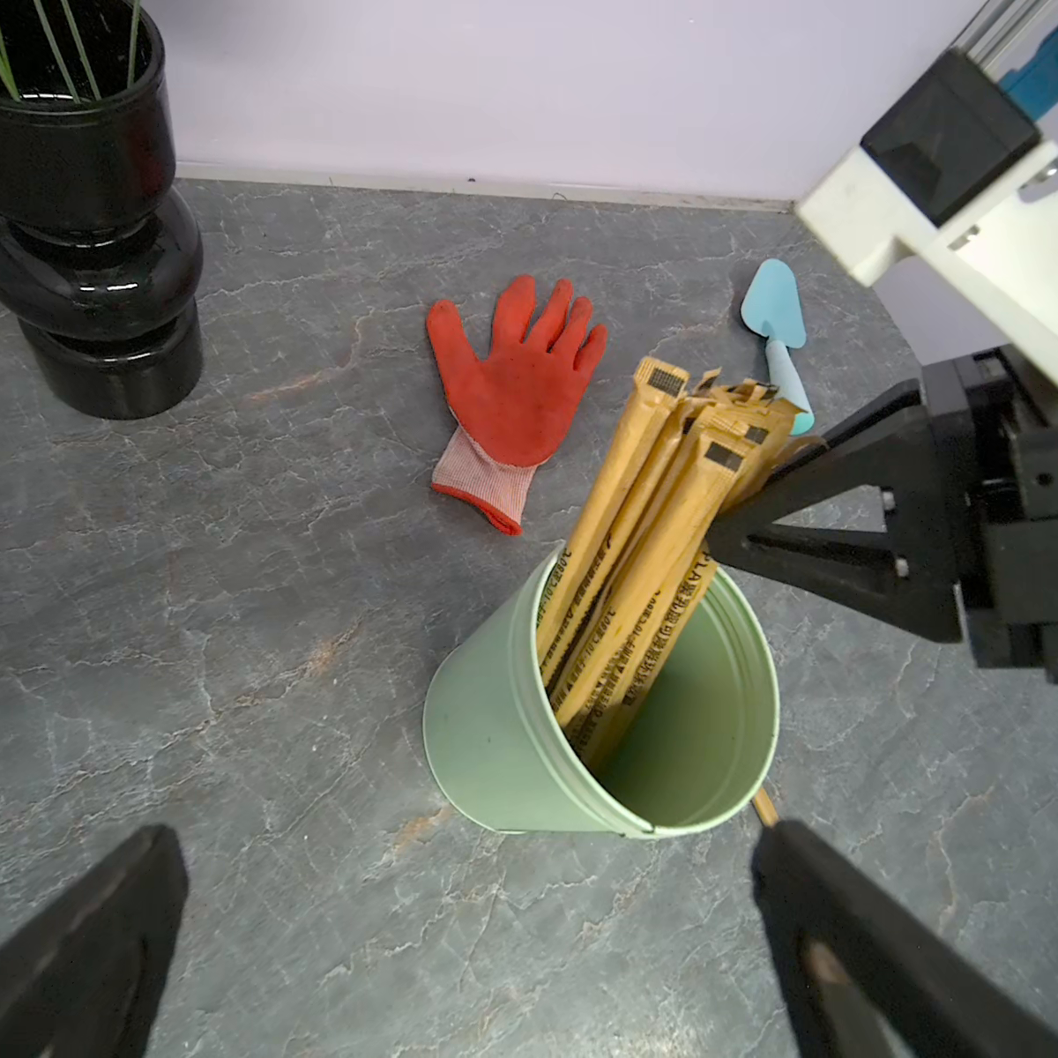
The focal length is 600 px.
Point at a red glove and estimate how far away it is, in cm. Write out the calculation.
Pixel: (512, 394)
Edges: (436, 360), (571, 423)
Size in pixels = sqrt((571 - 436)^2 + (423 - 360)^2) = 149 px
Real size ≈ 10.9 cm
Depth = focal length * real size / size in pixels = 600 * 10.9 / 149 = 43.9 cm
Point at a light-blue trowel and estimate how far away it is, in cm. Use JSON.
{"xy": [771, 310], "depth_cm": 58.2}
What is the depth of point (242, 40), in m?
0.423
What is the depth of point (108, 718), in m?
0.294
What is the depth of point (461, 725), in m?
0.271
